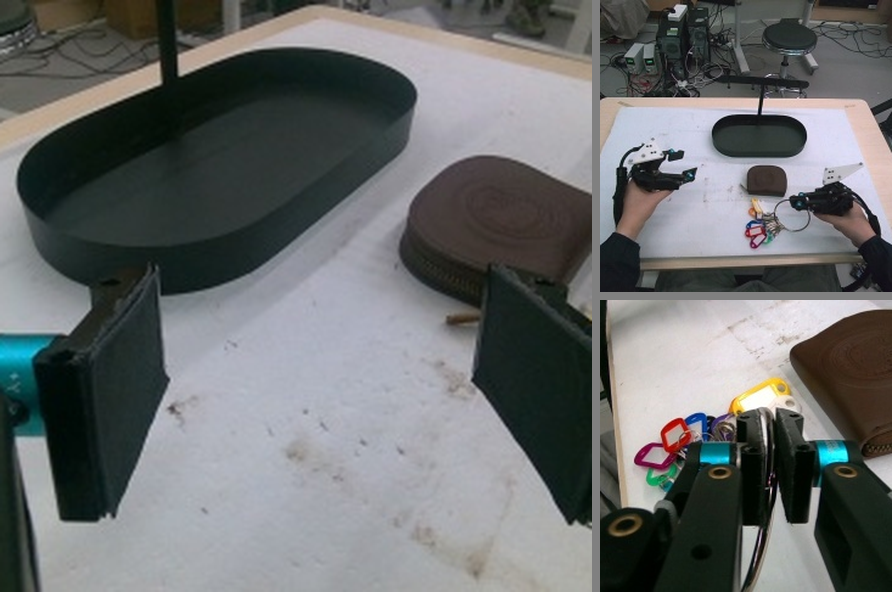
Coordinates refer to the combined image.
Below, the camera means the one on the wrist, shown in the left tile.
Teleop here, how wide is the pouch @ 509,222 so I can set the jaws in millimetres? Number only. 83
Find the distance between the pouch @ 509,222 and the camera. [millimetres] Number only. 265
